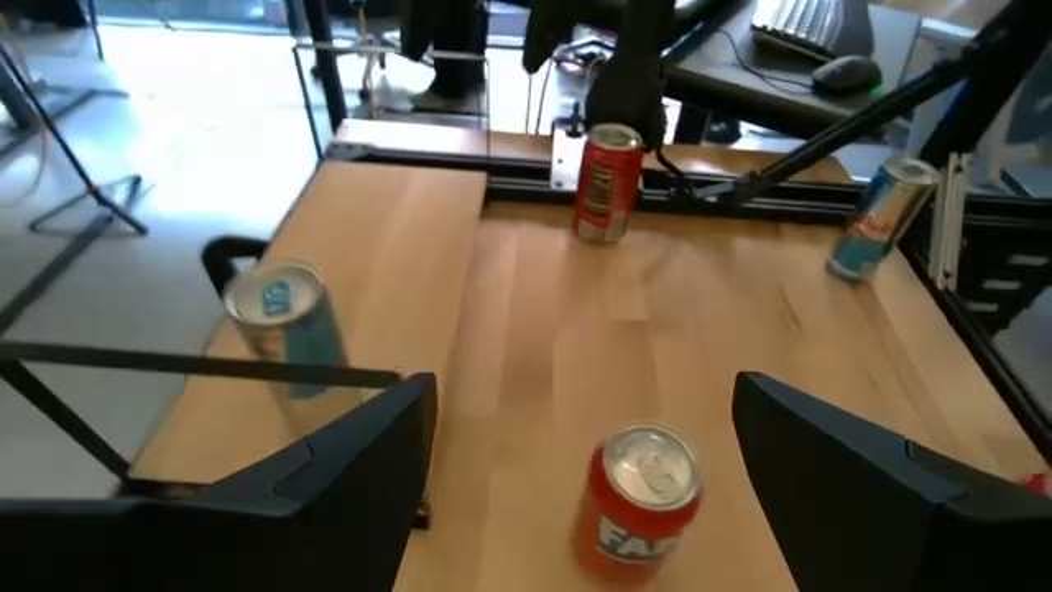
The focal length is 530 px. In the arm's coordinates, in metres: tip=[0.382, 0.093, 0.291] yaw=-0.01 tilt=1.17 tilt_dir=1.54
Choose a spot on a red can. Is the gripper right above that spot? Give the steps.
Red can: at (638, 492)
Where the gripper would land: below the picture
Offset right in the picture ~ 0.055 m
Offset up in the picture ~ 0.071 m
Picture right, in the arm's axes = (cos(yaw), sin(yaw)) = (cos(-0.01), sin(-0.01)) = (1.000, -0.010)
Picture up, in the arm's axes = (-sin(yaw), cos(yaw)) = (0.010, 1.000)
Move = offset right * picture right + offset up * picture up = 0.055 * (1.000, -0.010) + 0.071 * (0.010, 1.000) = (0.056, 0.070) m
Goal = tip + move = (0.382, 0.093) + (0.056, 0.070) = (0.438, 0.163) m
Length of the move = sqrt(0.056**2 + 0.070**2) = 0.090 m
Lined up (within 0.02 m)? 0.090 >= 0.02, so no
